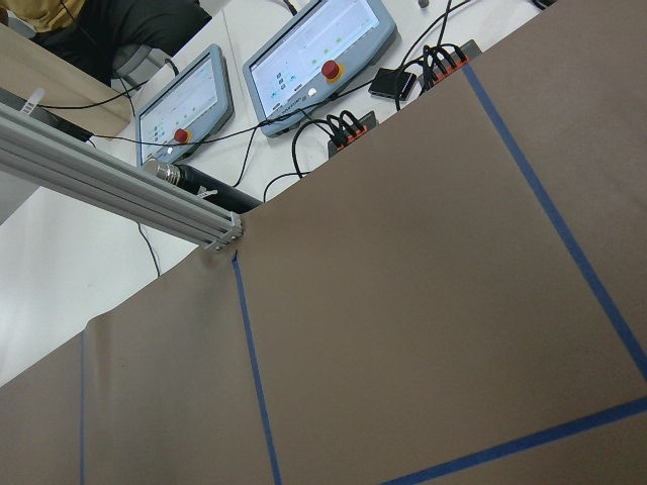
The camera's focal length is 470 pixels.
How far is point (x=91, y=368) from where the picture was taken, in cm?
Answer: 82.0
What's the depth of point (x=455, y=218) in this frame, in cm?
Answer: 50.6
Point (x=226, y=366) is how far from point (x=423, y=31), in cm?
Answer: 58.9
